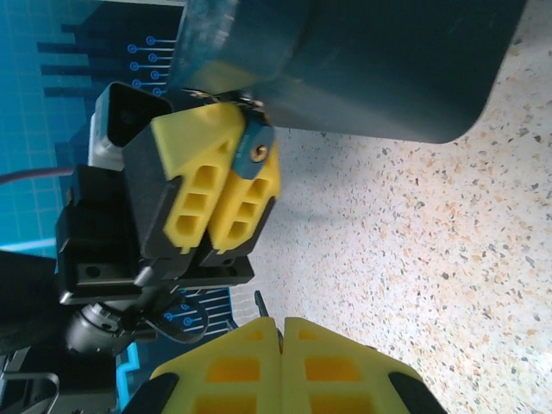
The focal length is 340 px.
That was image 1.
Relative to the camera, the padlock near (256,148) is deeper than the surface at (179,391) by 8.2 centimeters.
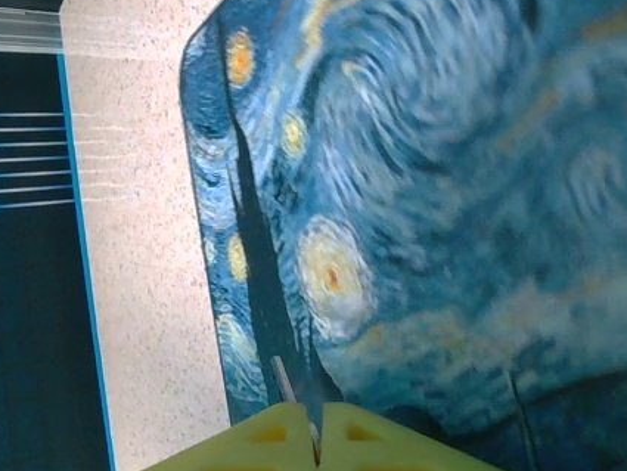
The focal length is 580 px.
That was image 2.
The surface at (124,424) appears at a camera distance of 58.3 centimeters.
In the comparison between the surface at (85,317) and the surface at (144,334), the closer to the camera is the surface at (144,334).
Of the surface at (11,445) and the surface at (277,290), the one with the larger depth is the surface at (11,445).
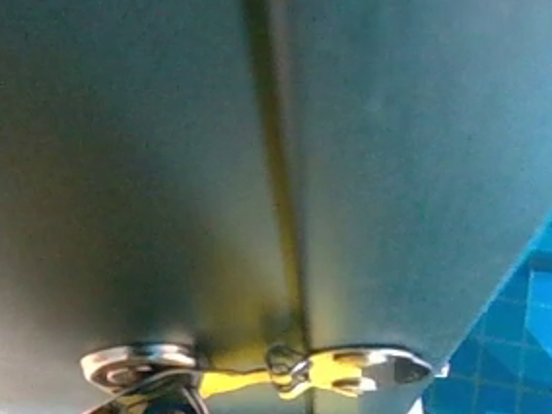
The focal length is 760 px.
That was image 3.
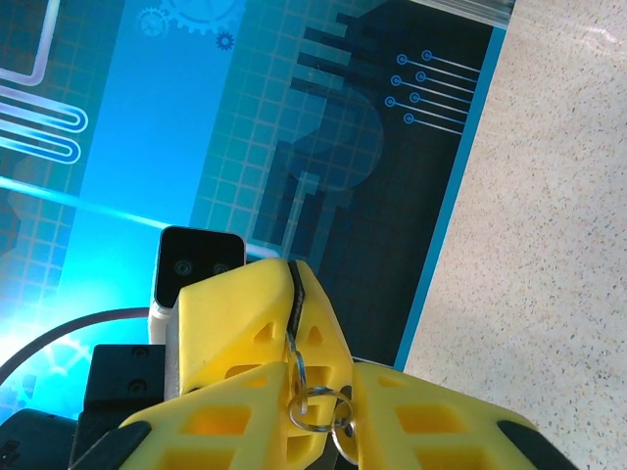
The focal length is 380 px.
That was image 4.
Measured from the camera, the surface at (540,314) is 33.1 centimeters away.
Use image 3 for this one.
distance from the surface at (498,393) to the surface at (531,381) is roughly 2.9 centimeters
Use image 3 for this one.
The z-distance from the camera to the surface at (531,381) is 68.1 centimeters.
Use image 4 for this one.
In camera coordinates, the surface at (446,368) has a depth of 46.9 centimeters.
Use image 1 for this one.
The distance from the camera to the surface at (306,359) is 6.9 centimeters.
